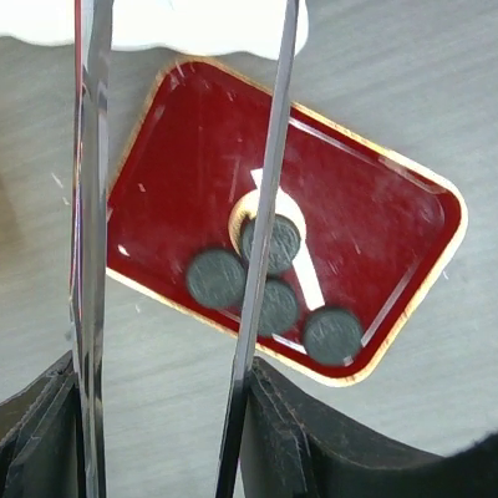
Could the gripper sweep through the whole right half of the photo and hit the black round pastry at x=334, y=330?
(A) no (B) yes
B
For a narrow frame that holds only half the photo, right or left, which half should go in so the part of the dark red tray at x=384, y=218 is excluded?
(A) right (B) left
B
